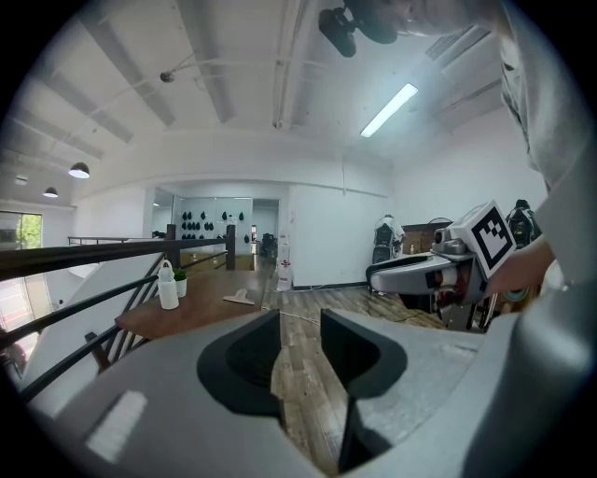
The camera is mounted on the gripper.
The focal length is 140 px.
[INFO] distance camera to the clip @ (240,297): 2.2 feet
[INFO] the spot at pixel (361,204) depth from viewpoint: 9.5 feet
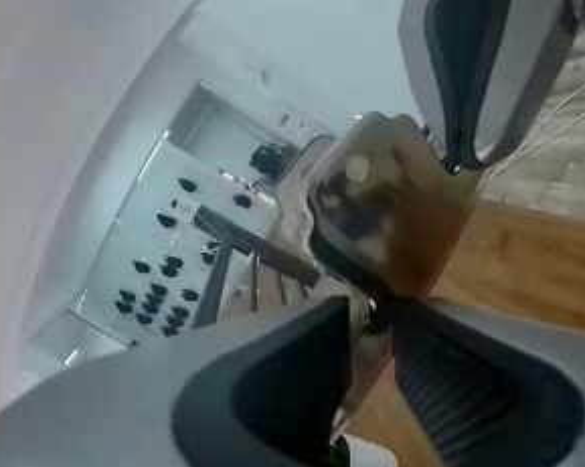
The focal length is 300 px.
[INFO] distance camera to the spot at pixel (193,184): 13.3 feet
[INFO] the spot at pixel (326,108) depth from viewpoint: 7.7 feet
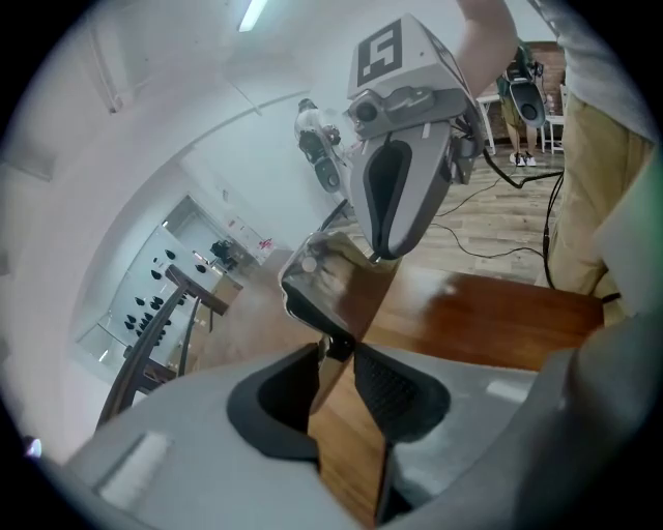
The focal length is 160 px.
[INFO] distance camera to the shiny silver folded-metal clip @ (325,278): 0.3 feet
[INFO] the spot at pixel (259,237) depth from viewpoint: 9.1 feet
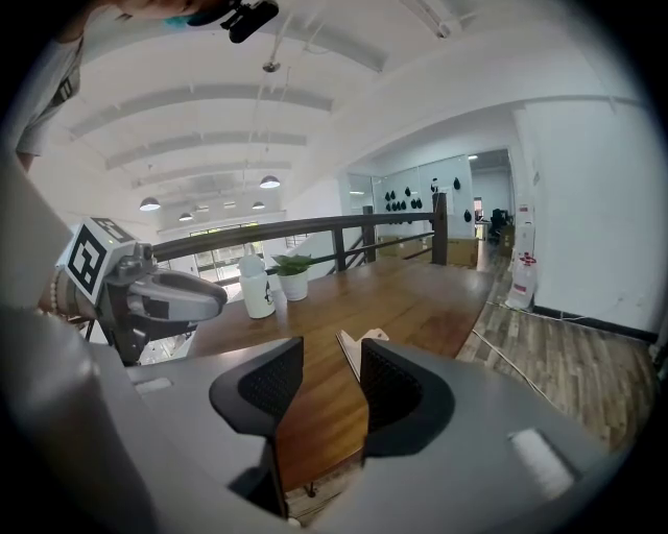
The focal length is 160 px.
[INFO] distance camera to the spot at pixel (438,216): 5.4 feet
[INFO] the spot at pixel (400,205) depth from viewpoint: 13.4 feet
